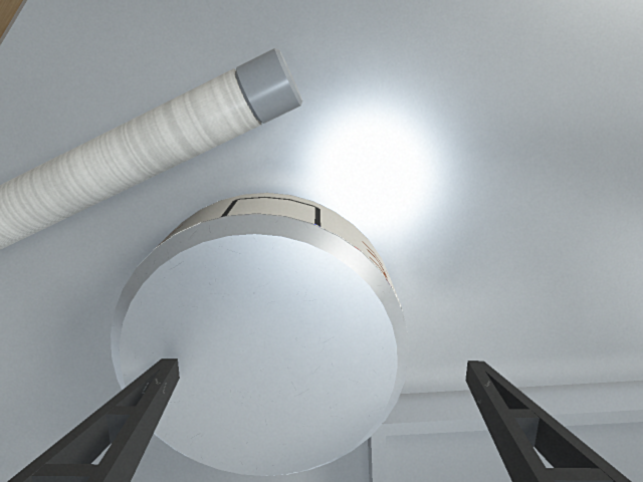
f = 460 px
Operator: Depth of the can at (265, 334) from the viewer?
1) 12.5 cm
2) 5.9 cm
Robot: 1)
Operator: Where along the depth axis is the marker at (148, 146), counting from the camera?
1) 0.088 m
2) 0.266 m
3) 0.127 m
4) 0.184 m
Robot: 3)
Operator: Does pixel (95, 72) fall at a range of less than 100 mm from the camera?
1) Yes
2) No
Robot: 2)
